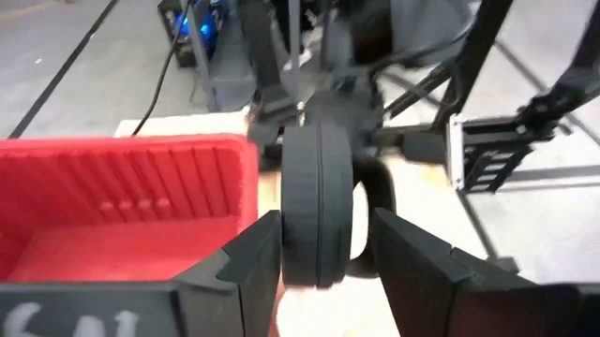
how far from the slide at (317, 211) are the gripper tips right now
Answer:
About 0.009 m from the slide at (317, 211).
